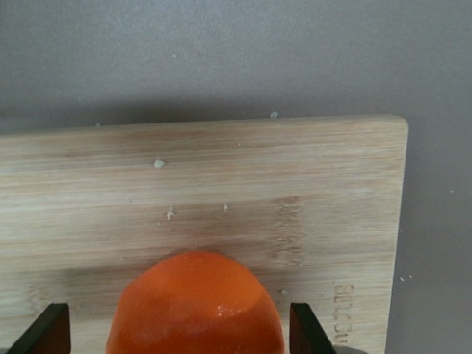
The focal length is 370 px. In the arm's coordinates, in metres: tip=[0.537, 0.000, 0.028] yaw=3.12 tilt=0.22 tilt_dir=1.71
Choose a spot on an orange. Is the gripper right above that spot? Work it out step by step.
Orange: at (196, 324)
Going straight down, the gripper lands at: (180, 311)
Gap right in the picture ≈ 0.007 m
Gap up in the picture ≈ 0.015 m (measured in the arm's xy plane; from this camera angle, the point appears below the landing spot)
Picture right, in the arm's axes = (cos(yaw), sin(yaw)) = (cos(3.12), sin(3.12)) = (-1.000, 0.022)
Picture up, in the arm's axes = (-sin(yaw), cos(yaw)) = (-0.022, -1.000)
Move = gap right × picture right + gap up × picture up = 0.007 × (-1.000, 0.022) + 0.015 × (-0.022, -1.000) = (-0.007, -0.015) m
Target = tip + move = (0.537, 0.000) + (-0.007, -0.015) = (0.530, -0.015) m
Length of the move = √((-0.007)² + (-0.015)²) = 0.017 m
Lined up (within 0.02 m)? 0.017 < 0.02, so yes
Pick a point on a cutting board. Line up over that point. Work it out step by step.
Cutting board: at (181, 195)
Going straight down, the gripper lands at: (180, 311)
Gap right in the picture ≈ 0.001 m
Gap up in the picture ≈ 0.046 m
Picture right, in the arm's axes = (cos(yaw), sin(yaw)) = (cos(3.12), sin(3.12)) = (-1.000, 0.022)
Picture up, in the arm's axes = (-sin(yaw), cos(yaw)) = (-0.022, -1.000)
Move = gap right × picture right + gap up × picture up = 0.001 × (-1.000, 0.022) + 0.046 × (-0.022, -1.000) = (-0.002, -0.046) m
Target = tip + move = (0.537, 0.000) + (-0.002, -0.046) = (0.535, -0.046) m
Length of the move = √((-0.002)² + (-0.046)²) = 0.046 m
Lined up to begin with (within 0.02 m)? 0.046 ≥ 0.02, so no
